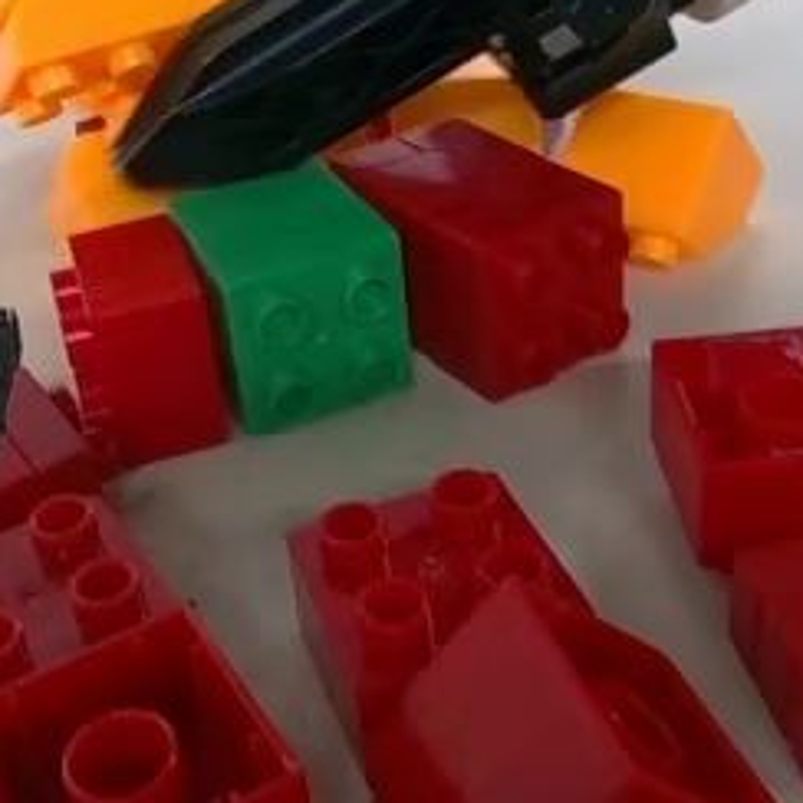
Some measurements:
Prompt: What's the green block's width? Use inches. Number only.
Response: 1.2

